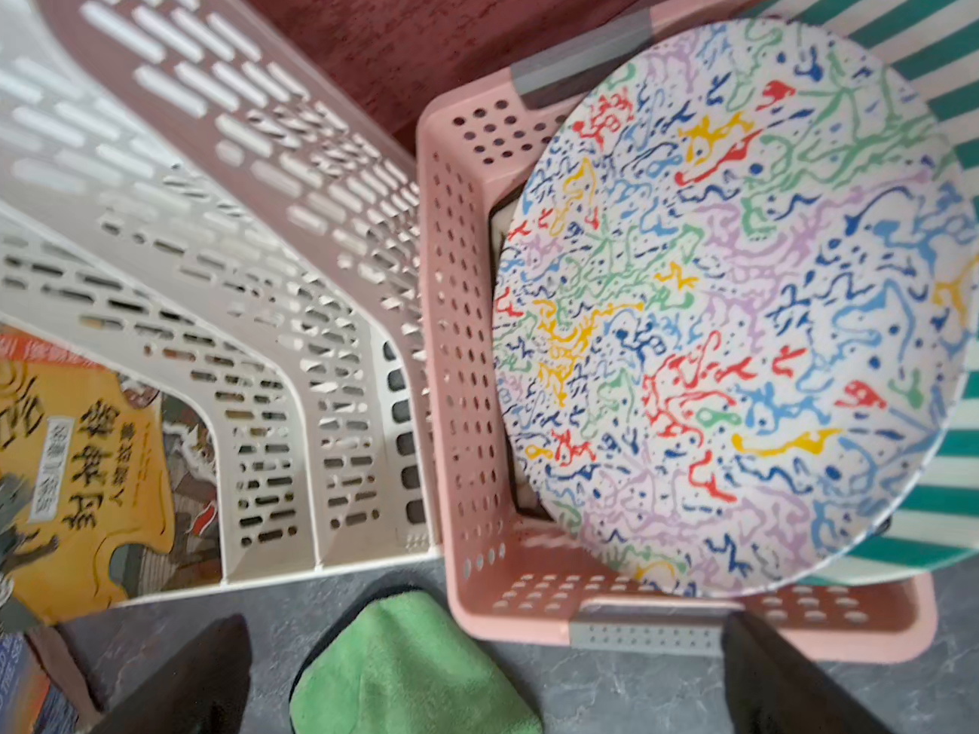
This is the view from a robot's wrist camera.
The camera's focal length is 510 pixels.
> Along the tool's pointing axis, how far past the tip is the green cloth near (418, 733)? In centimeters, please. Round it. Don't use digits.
Twelve centimetres
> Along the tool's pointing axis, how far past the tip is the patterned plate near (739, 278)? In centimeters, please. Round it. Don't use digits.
Sixteen centimetres
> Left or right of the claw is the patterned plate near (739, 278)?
Right
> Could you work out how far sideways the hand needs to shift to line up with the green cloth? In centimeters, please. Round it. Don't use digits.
Four centimetres to the left
